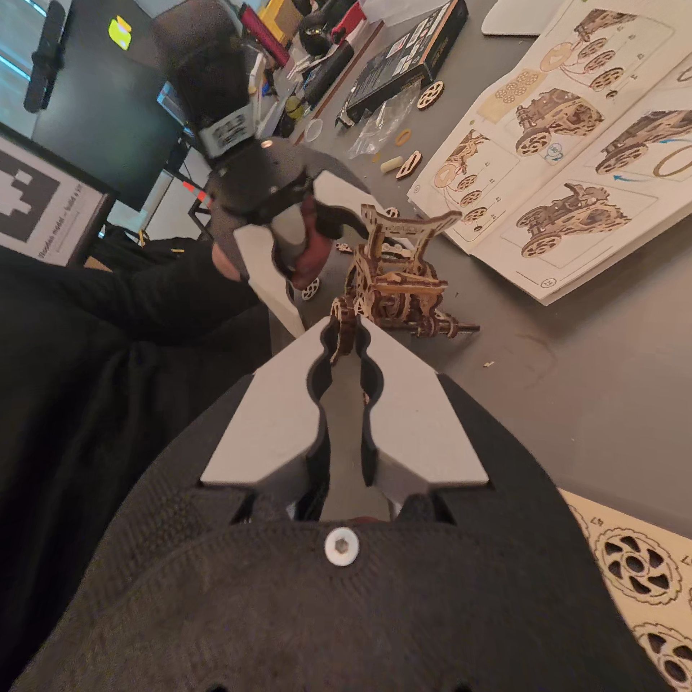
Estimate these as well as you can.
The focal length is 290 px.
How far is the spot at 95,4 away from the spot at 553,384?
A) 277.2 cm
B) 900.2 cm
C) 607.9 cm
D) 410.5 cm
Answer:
D
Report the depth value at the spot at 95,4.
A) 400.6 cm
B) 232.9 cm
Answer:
B
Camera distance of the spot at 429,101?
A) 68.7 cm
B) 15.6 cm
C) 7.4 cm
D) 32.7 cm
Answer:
D
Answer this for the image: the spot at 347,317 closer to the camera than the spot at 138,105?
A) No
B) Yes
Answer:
B
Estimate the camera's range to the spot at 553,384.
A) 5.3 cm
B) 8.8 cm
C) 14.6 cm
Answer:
C
